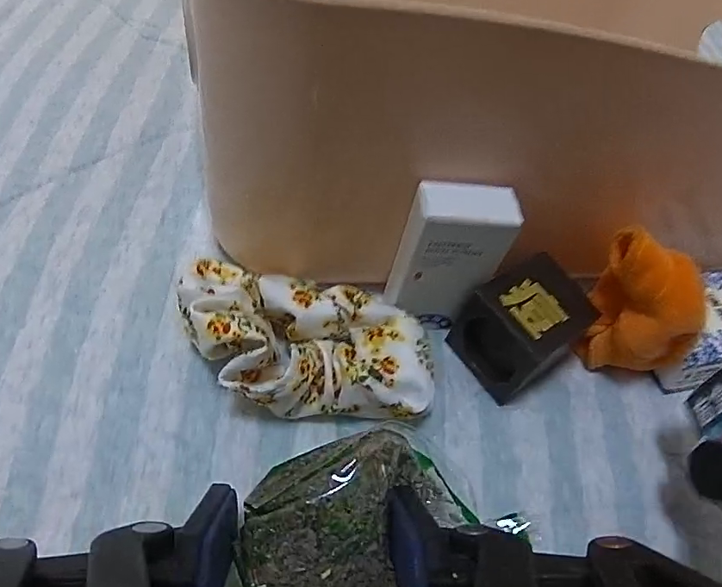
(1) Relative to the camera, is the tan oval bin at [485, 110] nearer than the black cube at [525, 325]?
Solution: yes
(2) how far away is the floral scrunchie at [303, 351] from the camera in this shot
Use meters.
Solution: ~0.192 meters
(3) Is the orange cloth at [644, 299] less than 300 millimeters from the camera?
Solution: yes
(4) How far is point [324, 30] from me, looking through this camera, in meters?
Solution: ~0.153 meters
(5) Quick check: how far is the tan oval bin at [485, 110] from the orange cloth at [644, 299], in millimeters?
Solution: ~87 millimeters
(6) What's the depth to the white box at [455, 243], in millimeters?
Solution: ~197 millimeters
